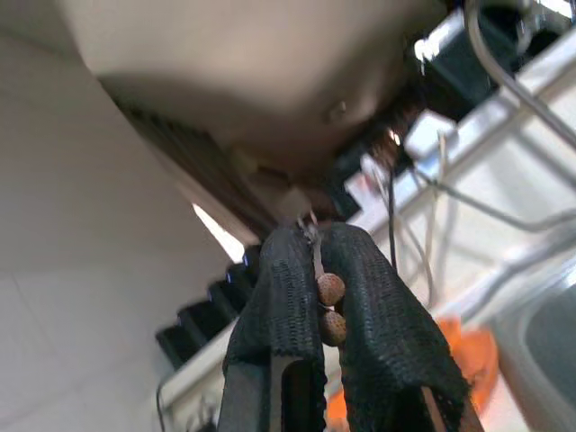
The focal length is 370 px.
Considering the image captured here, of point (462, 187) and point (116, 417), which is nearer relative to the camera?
point (462, 187)

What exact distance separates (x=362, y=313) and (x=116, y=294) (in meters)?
0.99

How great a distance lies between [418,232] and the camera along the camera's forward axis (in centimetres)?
61.6

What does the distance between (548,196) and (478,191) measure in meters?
0.10

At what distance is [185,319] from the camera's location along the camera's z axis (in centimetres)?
81.3

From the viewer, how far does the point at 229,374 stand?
0.06 m

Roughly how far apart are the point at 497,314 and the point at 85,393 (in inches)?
29.55

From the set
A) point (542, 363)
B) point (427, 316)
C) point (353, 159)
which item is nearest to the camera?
point (427, 316)

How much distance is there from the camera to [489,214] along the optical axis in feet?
1.91

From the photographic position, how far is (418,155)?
575 mm

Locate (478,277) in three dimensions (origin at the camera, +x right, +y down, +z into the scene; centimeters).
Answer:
(30.3, 10.0, 58.6)

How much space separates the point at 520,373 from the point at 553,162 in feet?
1.16

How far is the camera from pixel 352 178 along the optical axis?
692 millimetres

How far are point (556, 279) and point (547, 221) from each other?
121 millimetres

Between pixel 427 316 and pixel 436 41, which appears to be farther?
pixel 436 41

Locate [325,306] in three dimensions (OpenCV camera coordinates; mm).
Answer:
(7, 19, 77)

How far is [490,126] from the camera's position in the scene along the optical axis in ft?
1.83

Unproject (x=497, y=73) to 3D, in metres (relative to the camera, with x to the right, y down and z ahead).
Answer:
(0.290, -0.201, 0.508)

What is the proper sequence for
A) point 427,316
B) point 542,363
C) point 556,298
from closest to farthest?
point 427,316 < point 542,363 < point 556,298

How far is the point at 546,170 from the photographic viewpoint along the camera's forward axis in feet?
1.82

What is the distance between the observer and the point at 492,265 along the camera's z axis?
0.58 meters

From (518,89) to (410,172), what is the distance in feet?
0.60

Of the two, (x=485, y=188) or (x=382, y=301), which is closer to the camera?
(x=382, y=301)
